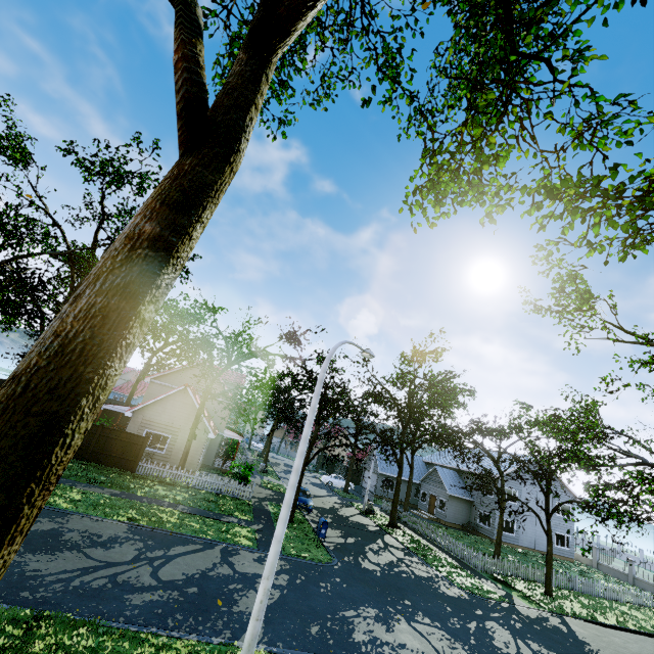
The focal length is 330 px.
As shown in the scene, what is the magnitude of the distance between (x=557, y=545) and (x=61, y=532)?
43.9 metres

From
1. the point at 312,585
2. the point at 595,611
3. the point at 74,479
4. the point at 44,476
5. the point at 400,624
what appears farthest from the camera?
the point at 595,611

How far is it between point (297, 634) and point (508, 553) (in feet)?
95.8

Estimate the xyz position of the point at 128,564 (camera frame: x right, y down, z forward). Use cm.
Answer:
(-661, 790, 1088)

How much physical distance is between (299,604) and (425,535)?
2070cm

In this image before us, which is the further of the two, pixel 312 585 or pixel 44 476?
pixel 312 585

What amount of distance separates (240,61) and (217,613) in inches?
545

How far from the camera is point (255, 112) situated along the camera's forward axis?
609 centimetres

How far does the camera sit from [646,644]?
1698 cm

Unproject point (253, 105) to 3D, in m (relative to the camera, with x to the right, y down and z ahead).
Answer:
(-1.34, -4.05, 5.99)

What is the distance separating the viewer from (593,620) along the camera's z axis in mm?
18297

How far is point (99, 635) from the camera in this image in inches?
295

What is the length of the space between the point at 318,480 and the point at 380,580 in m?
33.1

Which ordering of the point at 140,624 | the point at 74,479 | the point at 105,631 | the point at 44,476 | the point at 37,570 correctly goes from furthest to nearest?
the point at 74,479, the point at 37,570, the point at 140,624, the point at 105,631, the point at 44,476

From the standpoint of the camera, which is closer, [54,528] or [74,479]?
[54,528]

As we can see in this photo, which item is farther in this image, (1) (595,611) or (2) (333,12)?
(1) (595,611)

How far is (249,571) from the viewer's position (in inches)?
504

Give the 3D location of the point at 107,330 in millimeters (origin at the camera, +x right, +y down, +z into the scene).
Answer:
(-2812, 46, 4195)

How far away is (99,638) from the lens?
7.44 meters

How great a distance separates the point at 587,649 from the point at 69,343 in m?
22.5

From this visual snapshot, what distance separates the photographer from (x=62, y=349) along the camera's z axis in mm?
3910

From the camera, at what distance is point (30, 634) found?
688 cm

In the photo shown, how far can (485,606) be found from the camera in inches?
631
